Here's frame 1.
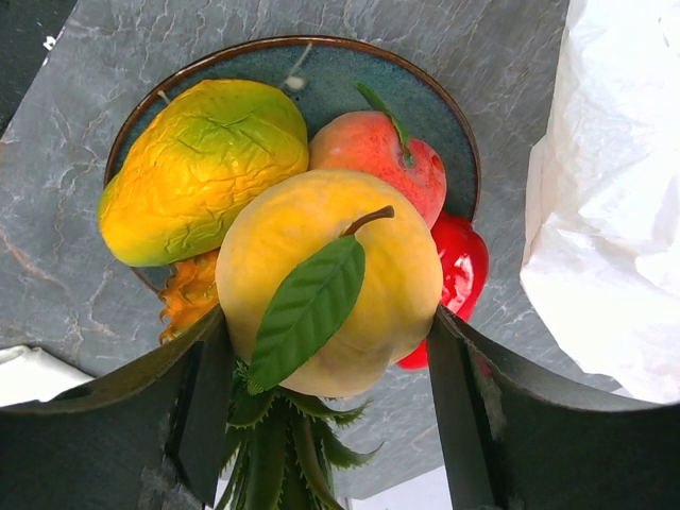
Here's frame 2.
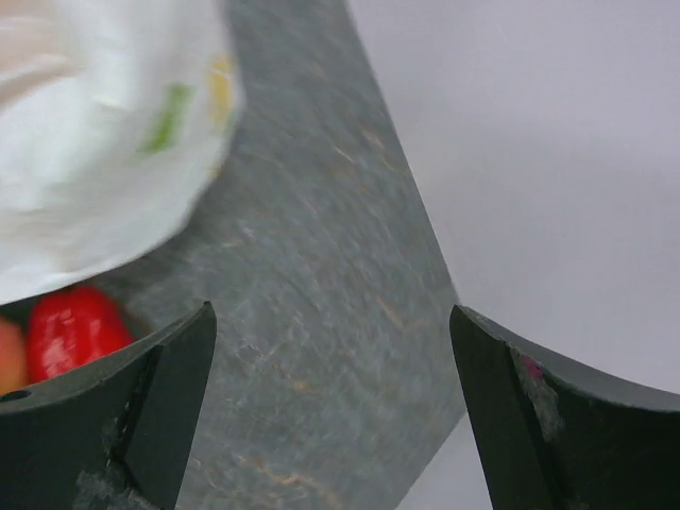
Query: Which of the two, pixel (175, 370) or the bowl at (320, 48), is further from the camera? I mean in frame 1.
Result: bowl at (320, 48)
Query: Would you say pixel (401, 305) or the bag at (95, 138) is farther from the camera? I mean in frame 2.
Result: pixel (401, 305)
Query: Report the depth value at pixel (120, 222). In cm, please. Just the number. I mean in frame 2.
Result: 29.2
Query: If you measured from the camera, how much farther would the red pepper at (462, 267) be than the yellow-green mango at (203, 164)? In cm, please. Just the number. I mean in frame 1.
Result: 6.1
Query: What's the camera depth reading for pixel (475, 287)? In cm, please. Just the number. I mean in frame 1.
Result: 22.3
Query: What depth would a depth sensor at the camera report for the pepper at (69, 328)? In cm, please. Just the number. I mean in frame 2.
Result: 30.5
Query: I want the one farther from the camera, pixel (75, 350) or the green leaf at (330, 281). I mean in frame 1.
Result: pixel (75, 350)
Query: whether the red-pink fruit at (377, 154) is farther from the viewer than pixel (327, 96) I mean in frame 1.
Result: No
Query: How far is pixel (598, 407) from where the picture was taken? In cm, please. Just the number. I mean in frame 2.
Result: 6.5
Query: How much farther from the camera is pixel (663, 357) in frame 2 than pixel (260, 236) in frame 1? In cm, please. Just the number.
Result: 41.6
